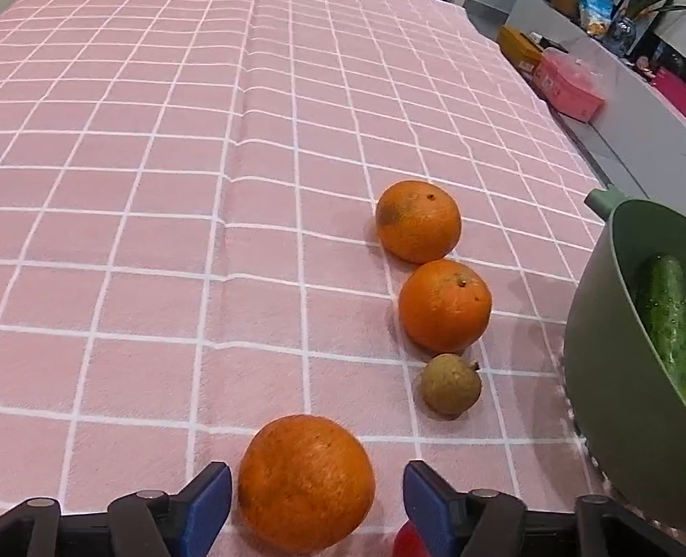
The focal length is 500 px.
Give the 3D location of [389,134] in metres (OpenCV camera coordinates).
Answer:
(0.036, -0.110, 0.371)

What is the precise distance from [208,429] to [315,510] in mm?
60

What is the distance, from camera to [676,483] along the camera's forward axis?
161mm

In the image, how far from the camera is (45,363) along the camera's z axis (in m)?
0.178

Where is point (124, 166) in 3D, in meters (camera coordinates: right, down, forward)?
(-0.126, -0.069, 0.270)

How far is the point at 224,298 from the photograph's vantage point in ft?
0.741

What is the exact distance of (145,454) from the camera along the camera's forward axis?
0.167 meters

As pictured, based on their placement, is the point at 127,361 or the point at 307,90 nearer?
the point at 127,361

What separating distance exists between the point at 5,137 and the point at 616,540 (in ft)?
1.191

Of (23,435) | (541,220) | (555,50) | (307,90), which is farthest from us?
(555,50)

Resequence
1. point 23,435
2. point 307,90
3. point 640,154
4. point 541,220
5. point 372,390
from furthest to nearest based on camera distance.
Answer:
point 640,154 > point 307,90 > point 541,220 > point 372,390 > point 23,435

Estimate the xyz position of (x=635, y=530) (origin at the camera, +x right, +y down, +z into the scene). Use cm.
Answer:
(5.6, 4.5, 7.4)

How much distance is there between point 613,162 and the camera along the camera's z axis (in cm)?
163.8

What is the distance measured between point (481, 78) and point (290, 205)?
37.1 cm

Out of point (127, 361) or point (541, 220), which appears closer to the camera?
point (127, 361)

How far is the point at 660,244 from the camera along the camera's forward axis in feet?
0.892

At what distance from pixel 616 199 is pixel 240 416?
0.214 metres

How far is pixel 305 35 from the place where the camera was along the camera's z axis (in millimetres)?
482

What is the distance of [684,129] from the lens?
138.2cm

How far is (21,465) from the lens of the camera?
148mm

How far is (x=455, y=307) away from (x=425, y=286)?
0.017 m

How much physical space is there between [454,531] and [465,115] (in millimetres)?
415

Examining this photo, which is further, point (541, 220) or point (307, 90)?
point (307, 90)
